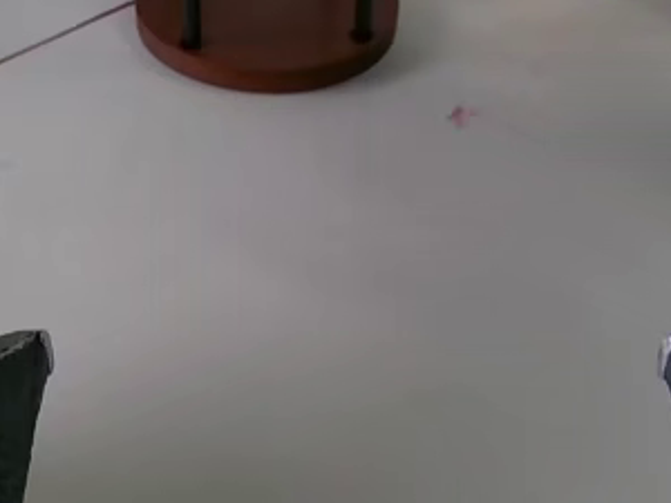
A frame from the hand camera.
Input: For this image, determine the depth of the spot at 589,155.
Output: 30.0 cm
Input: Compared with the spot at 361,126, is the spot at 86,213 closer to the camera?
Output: yes
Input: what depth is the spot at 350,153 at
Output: 29.0 cm
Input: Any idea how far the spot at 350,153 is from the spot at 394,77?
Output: 4.6 cm
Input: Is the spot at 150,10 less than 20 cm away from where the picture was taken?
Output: no
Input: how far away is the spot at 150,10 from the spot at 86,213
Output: 10.1 cm
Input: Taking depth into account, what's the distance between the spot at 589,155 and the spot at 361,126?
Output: 7.6 cm
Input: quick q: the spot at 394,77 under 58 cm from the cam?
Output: yes
